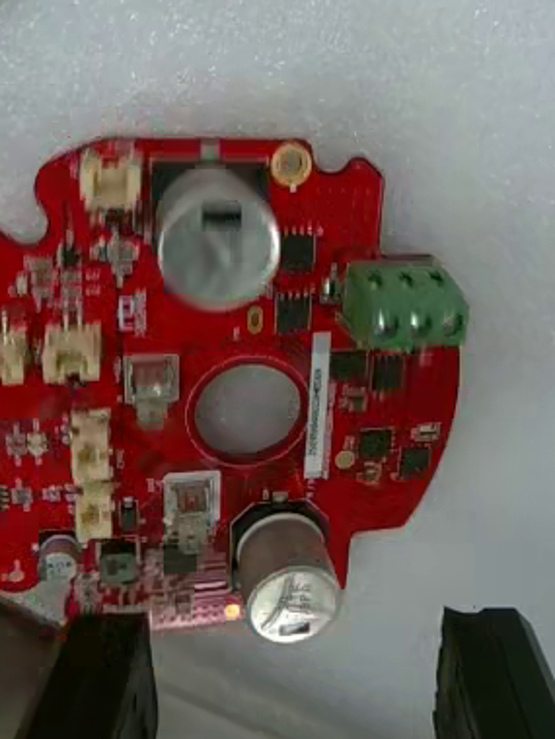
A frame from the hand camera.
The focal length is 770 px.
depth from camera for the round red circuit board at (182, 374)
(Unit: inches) 5.0 inches.
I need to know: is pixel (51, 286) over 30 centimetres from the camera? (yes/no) No.
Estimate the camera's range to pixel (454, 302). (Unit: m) 0.120 metres.
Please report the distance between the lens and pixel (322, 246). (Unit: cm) 12.2 centimetres.
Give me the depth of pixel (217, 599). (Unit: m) 0.149 metres.
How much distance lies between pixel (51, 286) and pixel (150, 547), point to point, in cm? 5.1 centimetres.
